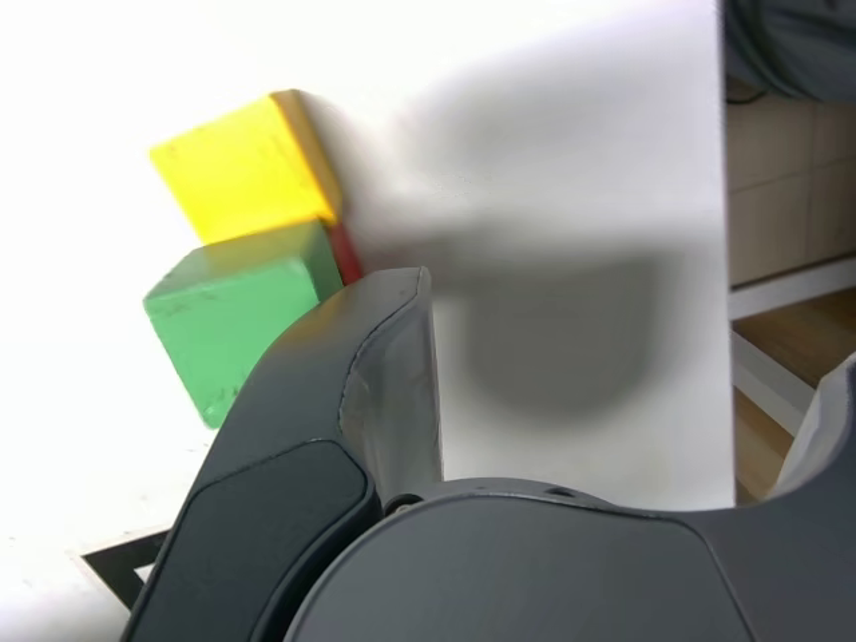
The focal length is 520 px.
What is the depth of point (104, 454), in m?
0.232
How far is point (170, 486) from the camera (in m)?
0.243
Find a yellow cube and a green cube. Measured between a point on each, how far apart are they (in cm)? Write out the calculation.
Yellow cube: at (248, 173), depth ≈ 14.7 cm
Green cube: at (238, 290), depth ≈ 13.3 cm
Difference in the image plane ≈ 3.4 cm
Depth difference = 14.7 − 13.3 = 1.4 cm
Straight-line distance = √(difference in the image plane² + depth difference²) = √(3.4² + 1.4²) = 3.7 cm
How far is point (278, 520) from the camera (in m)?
0.065
